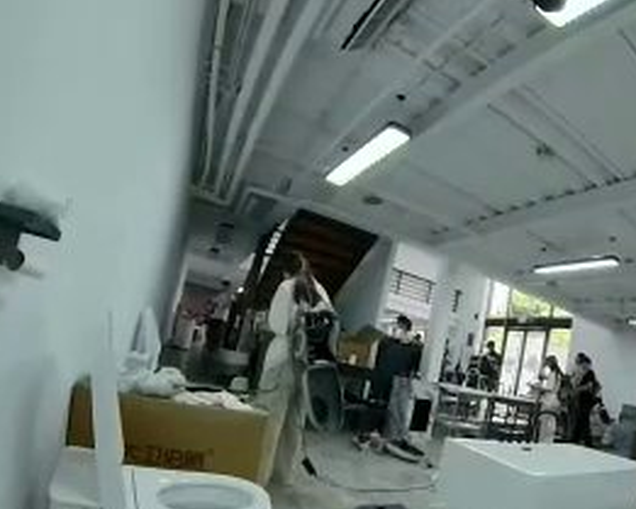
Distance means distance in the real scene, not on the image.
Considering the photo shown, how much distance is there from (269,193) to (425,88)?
2.332 metres

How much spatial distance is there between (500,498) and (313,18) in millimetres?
2697

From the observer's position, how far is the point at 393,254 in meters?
4.525

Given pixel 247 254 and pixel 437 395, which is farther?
pixel 247 254

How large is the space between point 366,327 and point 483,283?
1755 mm

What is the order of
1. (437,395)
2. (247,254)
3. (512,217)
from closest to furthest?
(512,217)
(437,395)
(247,254)

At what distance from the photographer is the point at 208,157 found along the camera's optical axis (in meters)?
3.574

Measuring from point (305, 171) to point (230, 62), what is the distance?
187.4cm

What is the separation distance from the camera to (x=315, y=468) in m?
2.627

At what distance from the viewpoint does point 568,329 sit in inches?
180.93

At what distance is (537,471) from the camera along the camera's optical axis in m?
1.479

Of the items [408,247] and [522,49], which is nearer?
[522,49]

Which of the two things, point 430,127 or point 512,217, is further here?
point 512,217

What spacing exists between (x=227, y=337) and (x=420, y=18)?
4.388 m

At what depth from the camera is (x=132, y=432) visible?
1303 millimetres

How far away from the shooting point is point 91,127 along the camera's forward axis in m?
1.003

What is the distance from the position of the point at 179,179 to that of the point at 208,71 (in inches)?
37.70

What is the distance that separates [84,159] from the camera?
1024 millimetres

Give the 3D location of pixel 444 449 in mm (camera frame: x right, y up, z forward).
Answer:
(792, -1228, 2013)

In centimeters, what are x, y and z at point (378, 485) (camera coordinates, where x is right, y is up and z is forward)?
(43.9, -178.5, 244.7)

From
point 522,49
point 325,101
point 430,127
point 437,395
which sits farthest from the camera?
point 437,395

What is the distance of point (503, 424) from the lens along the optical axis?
4402 mm

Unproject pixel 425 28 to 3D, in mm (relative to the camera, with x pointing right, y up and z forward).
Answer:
(592, 1379, 2039)
